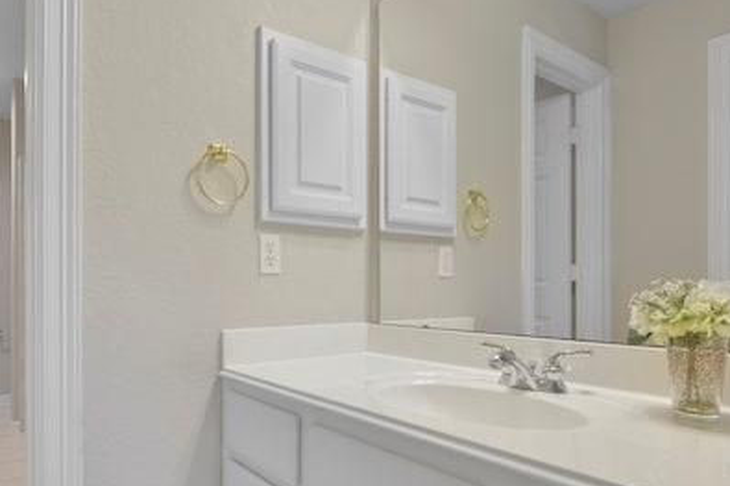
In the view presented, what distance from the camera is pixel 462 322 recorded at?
1.50 meters

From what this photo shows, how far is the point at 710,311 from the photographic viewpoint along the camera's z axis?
882 mm

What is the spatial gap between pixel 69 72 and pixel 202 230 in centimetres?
46

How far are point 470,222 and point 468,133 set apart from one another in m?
0.24

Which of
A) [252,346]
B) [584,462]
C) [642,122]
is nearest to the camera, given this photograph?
[584,462]

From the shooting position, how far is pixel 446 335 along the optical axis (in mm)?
1475

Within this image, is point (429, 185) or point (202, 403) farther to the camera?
point (429, 185)

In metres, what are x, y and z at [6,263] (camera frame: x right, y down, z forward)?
(-3.04, 0.17, 4.16)

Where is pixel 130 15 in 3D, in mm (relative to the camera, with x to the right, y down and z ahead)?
(-569, -543, 1269)

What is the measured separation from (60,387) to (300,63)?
1.07 meters

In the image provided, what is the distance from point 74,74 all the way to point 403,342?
110 cm

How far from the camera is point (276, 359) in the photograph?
143cm

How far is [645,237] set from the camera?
1.15m

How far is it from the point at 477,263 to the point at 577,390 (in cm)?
46

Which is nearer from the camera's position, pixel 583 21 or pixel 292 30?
pixel 583 21

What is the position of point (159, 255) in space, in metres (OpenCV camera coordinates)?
(-0.51, 0.03, 1.26)

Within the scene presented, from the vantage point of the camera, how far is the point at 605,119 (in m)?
1.24

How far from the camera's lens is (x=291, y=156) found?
1498 mm

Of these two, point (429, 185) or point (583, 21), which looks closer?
point (583, 21)

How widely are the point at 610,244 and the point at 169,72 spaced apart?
3.65ft

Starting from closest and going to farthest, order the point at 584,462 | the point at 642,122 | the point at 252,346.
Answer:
1. the point at 584,462
2. the point at 642,122
3. the point at 252,346

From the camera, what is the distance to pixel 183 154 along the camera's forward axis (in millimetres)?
1323

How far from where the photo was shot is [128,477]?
1.17 metres
